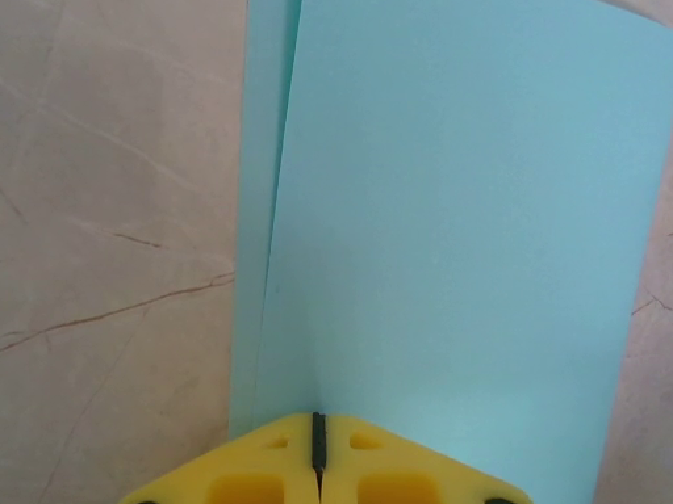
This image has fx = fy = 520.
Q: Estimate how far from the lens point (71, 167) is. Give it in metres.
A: 0.067 m, roughly.
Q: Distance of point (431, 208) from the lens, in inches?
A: Close to 3.8 in.
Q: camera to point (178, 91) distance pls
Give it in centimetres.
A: Maybe 7.1 cm.
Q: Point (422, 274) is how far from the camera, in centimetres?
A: I'd estimate 9.9 cm.
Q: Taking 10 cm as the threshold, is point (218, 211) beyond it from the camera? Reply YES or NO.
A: NO
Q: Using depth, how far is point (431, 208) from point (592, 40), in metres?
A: Somewhere around 0.051 m.
